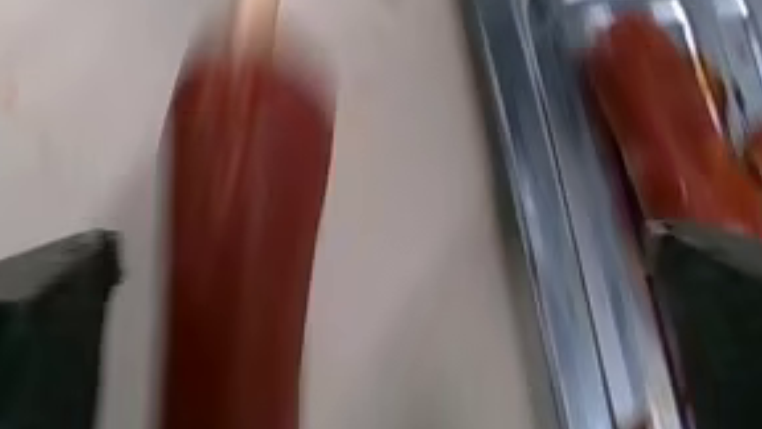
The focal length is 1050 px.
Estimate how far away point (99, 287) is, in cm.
9.9
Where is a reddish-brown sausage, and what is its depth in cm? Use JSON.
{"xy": [683, 168], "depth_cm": 17.4}
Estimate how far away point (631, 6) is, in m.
0.200
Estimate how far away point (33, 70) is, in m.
0.186
